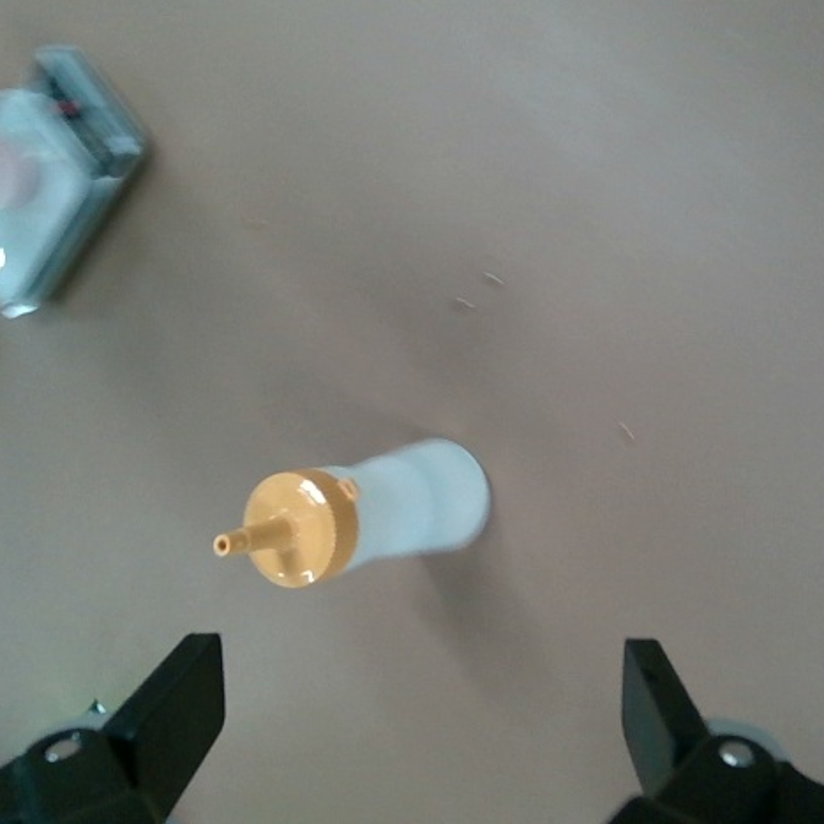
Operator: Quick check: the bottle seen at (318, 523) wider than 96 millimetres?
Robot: No.
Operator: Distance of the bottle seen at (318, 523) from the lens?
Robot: 11.8 inches.
